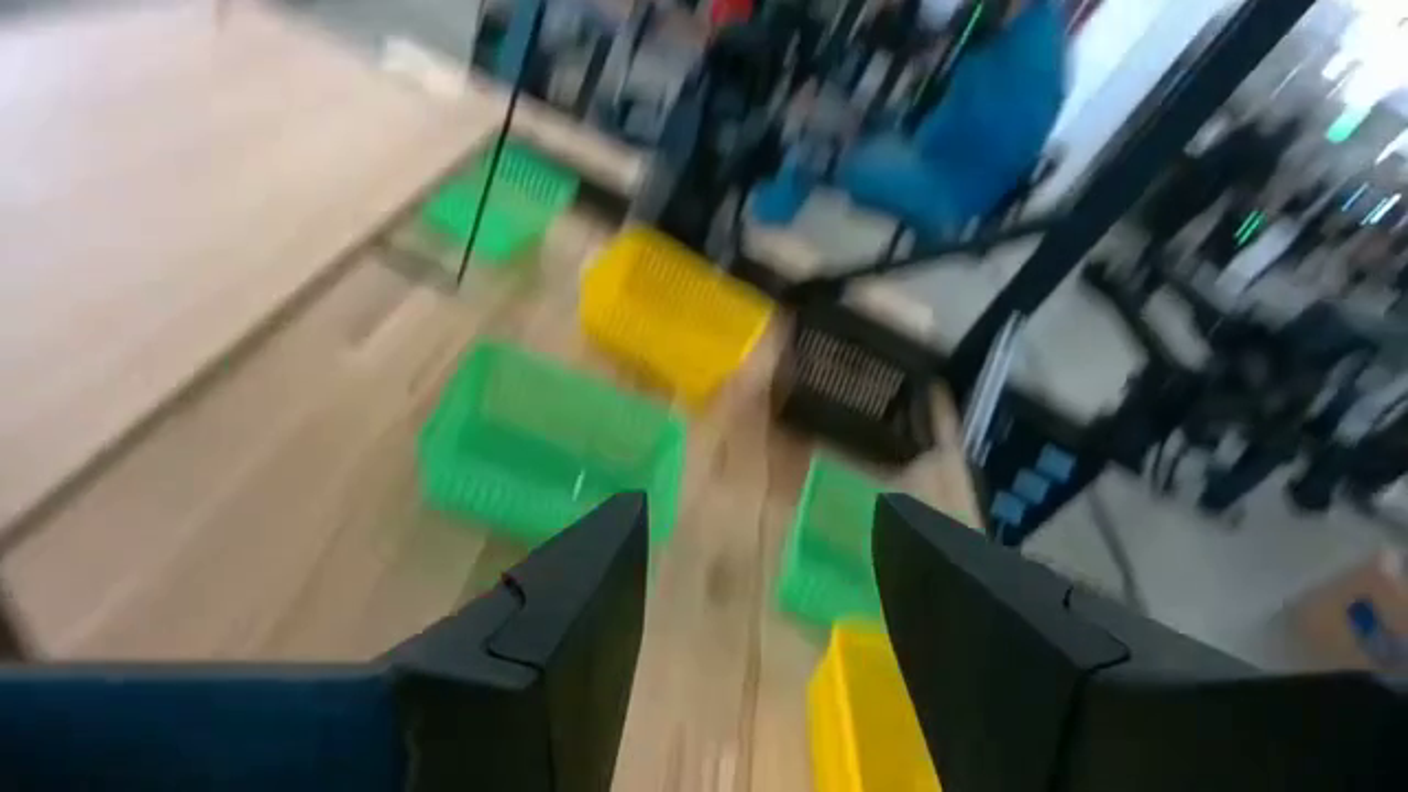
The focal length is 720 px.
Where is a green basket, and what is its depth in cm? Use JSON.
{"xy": [828, 592], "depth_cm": 46.6}
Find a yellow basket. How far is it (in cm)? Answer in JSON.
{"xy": [672, 315], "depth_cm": 64.4}
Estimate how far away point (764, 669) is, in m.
0.45
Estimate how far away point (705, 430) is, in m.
0.59
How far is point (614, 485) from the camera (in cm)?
50.4
